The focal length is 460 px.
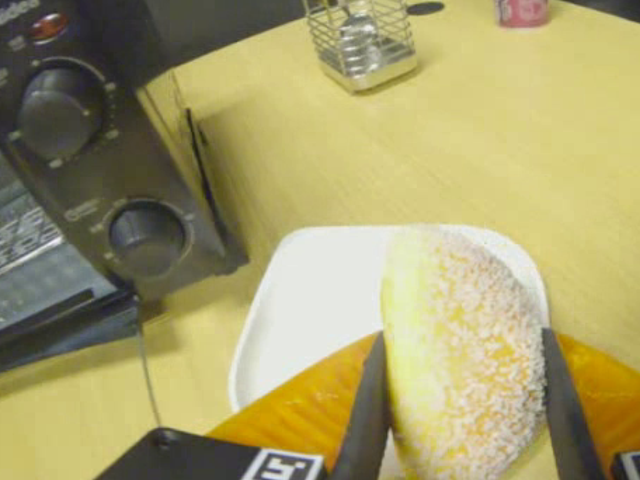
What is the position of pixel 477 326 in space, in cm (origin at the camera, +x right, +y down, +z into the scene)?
(4.1, 2.8, 11.9)

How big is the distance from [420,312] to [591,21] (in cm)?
47.3

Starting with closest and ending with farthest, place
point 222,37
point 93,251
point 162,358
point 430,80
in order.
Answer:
point 93,251 < point 162,358 < point 430,80 < point 222,37

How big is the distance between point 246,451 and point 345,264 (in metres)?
0.164

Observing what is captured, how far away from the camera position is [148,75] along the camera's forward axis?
0.689 ft

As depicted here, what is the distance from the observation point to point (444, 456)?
106mm

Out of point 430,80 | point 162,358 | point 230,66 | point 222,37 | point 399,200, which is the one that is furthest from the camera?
point 222,37

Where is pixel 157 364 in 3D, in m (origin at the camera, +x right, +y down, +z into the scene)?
(-0.093, 0.079, 0.234)

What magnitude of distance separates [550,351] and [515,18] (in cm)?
43.2

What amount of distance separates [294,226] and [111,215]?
117 millimetres

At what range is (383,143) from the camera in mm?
318

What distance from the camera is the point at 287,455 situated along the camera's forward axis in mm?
81

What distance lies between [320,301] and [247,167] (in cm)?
16.0

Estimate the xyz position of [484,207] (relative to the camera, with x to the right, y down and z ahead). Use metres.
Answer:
(0.092, -0.020, 0.247)

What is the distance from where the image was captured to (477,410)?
0.107m

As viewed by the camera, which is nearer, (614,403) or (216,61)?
(614,403)

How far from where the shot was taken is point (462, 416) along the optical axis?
0.352ft

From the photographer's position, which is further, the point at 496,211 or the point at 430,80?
the point at 430,80

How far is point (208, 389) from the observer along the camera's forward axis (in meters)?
0.215

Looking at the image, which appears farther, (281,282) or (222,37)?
(222,37)

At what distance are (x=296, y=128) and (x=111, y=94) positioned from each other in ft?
0.732

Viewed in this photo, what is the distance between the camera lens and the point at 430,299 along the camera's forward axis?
0.125 metres

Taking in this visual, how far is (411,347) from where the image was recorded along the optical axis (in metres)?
0.121
